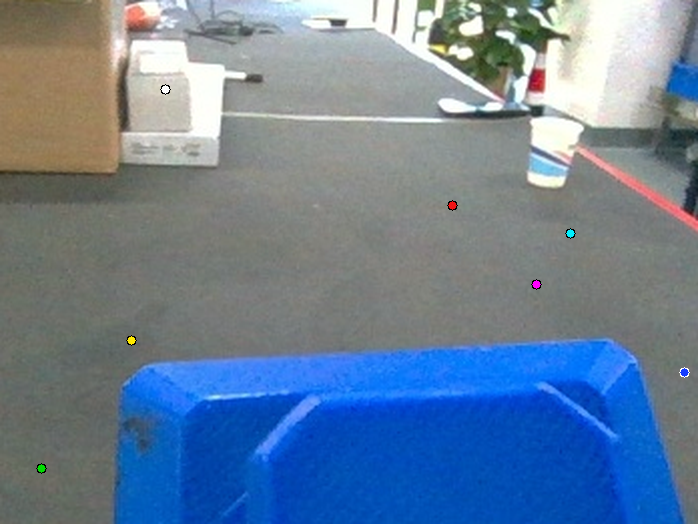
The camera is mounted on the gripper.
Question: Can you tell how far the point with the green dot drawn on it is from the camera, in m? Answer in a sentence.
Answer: The camera sees the point with the green dot drawn on it at a depth of 0.533 m.

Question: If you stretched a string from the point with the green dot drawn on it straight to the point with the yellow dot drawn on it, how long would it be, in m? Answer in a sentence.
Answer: Measured in 3D, the distance from the point with the green dot drawn on it to the point with the yellow dot drawn on it is 0.197 m.

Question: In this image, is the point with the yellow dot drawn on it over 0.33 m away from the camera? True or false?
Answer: true

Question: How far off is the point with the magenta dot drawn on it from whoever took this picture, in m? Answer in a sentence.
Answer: The distance from the camera to the point with the magenta dot drawn on it is 0.912 m.

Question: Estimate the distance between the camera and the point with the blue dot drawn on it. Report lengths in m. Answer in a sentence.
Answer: The point with the blue dot drawn on it lies at roughly 0.757 m from the camera.

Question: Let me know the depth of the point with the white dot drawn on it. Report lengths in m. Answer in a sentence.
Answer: The photo places the point with the white dot drawn on it at a depth of 1.149 m.

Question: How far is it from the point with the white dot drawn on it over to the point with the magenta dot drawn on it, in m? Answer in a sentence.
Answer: Between the point with the white dot drawn on it and the point with the magenta dot drawn on it, the distance is 0.583 m.

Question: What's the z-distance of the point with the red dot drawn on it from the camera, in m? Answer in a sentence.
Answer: The estimated depth of the point with the red dot drawn on it from the camera is 1.123 m.

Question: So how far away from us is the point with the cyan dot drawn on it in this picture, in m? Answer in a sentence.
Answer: From the look of it, the point with the cyan dot drawn on it is 1.060 m from the camera.

